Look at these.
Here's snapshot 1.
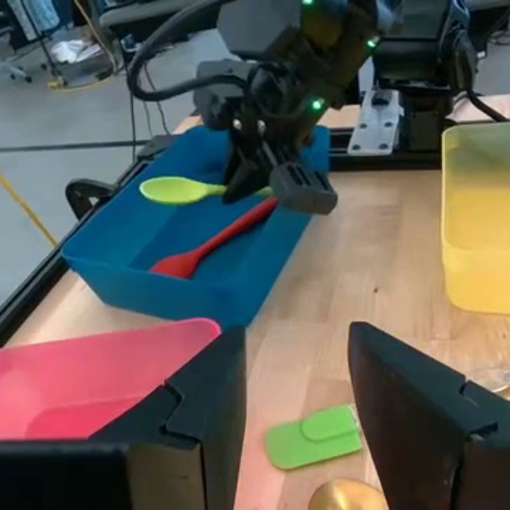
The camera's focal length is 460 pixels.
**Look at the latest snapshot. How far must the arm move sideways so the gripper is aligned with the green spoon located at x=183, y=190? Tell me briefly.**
About 7.5 cm left, I think.

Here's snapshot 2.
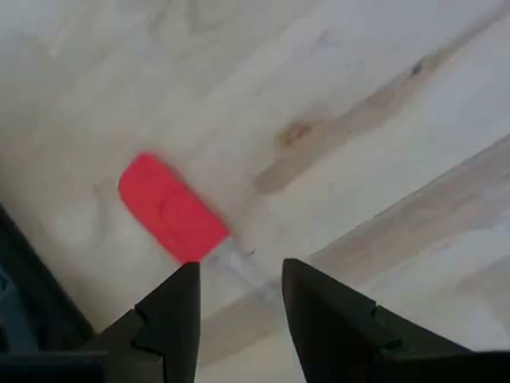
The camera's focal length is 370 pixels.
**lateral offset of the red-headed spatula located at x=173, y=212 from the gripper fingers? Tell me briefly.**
About 2.8 cm left, I think.

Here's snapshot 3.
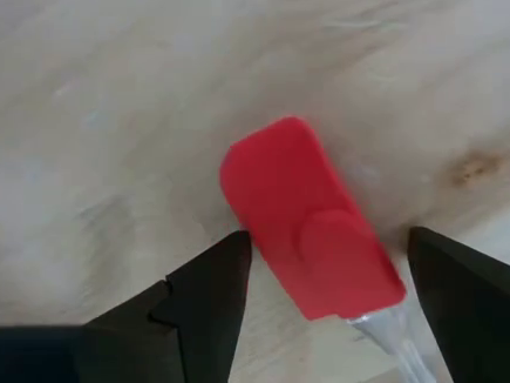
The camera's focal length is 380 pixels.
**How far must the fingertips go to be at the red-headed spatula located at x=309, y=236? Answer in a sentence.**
I estimate 0.7 cm.

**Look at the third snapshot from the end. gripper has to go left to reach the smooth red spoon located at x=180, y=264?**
yep

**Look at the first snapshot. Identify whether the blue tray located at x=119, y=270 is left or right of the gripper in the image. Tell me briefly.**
Looks like left.

